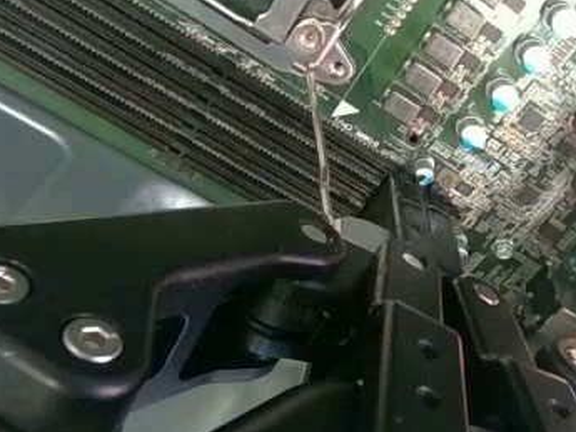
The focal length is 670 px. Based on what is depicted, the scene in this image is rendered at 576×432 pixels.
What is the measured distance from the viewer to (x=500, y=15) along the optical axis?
0.186 metres

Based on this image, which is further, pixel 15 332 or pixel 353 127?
pixel 353 127

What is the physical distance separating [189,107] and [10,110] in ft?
0.178

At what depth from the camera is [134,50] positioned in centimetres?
20.5

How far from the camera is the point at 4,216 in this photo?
22.7cm

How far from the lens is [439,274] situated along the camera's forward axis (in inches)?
4.71

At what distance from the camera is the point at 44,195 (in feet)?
0.727

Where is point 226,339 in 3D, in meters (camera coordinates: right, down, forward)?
(-0.010, 0.020, 0.108)

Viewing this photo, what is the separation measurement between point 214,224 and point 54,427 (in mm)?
40

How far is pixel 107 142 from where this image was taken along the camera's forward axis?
0.222 metres

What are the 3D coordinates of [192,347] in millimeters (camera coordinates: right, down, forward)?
(-14, 20, 103)

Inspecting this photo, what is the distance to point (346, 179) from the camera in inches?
8.52

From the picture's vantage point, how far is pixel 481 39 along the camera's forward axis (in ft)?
0.621

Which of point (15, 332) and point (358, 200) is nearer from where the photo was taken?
point (15, 332)

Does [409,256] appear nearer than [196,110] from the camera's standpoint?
Yes

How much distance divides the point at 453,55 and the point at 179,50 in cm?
8.0

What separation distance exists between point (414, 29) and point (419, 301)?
110mm
